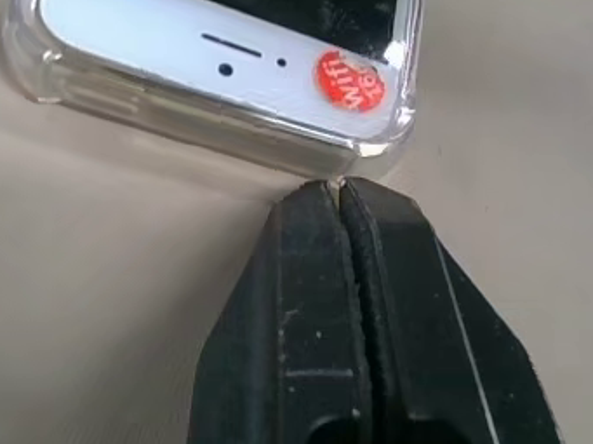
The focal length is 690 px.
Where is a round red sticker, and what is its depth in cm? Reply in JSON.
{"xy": [352, 84], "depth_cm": 10.5}
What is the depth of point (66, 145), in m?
0.10
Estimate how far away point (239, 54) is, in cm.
9.9
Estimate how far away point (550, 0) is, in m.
0.14
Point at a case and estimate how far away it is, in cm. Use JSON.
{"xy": [54, 72], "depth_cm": 9.5}
